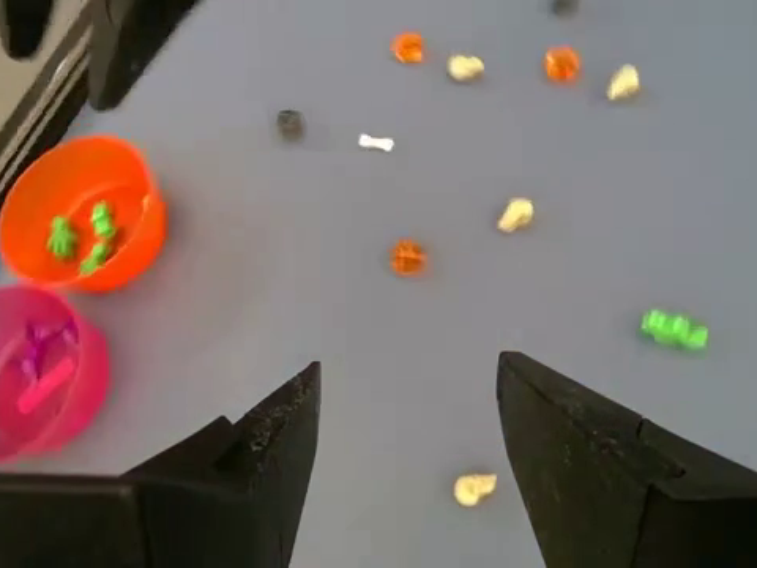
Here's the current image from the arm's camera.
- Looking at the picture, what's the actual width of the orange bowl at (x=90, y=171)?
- 4.7 inches
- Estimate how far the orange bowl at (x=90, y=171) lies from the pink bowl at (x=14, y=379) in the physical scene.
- 6.5 inches
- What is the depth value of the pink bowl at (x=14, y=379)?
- 14.3 inches
